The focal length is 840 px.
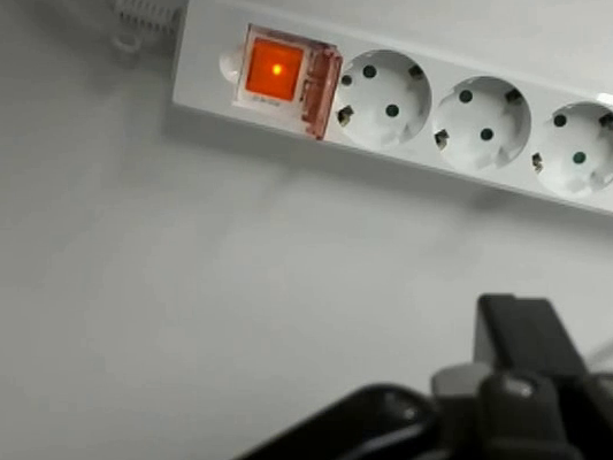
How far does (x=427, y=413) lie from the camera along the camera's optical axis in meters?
0.119

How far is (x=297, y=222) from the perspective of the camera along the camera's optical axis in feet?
1.327

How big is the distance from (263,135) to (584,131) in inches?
5.64

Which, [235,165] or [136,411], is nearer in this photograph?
[235,165]

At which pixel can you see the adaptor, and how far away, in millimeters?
(531, 133), 345 millimeters

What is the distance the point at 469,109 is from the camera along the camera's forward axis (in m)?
0.361

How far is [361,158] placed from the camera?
0.392m

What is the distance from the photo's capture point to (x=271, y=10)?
0.339 m

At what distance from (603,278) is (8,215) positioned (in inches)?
11.34

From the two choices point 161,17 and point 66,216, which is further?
point 66,216

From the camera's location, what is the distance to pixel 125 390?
440 mm

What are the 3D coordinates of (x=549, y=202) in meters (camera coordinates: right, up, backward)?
(0.115, 0.013, -0.394)

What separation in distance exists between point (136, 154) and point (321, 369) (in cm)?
14.0

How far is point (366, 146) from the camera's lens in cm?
35.5

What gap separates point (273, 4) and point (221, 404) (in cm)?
20.3

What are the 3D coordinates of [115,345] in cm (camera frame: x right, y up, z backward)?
(-9.6, -5.9, -43.2)

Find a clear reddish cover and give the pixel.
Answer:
(321, 90)

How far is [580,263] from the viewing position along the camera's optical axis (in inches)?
15.86

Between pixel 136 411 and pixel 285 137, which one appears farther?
pixel 136 411
